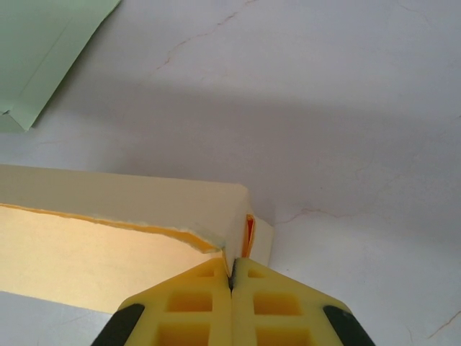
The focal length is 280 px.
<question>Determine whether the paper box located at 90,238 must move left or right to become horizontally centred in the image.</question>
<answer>right</answer>
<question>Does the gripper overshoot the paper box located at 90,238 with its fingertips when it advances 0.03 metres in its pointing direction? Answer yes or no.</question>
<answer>yes</answer>
